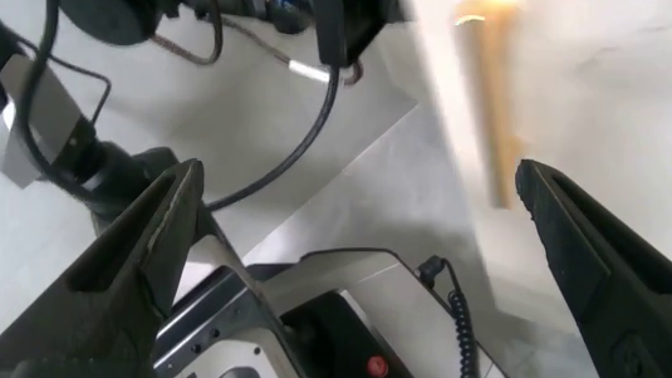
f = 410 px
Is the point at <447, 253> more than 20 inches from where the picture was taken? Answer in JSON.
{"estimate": true}
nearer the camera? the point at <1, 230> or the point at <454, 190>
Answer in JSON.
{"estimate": "point at <1, 230>"}
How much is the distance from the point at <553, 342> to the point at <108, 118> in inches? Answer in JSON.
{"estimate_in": 31.9}
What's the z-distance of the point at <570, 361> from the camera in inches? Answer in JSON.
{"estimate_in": 25.9}
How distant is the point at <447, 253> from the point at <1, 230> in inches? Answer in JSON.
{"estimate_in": 30.5}
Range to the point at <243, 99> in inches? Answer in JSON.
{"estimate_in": 29.3}
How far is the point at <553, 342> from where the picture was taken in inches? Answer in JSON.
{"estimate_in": 27.0}
